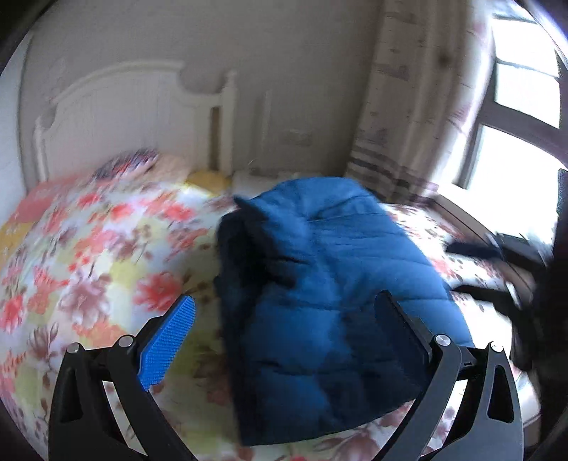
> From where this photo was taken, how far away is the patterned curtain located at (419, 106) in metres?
0.632 m.
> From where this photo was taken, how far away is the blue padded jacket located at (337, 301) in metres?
0.156 m.
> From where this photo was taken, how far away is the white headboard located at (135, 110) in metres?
0.830 m.
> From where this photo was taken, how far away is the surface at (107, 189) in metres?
0.374 m.
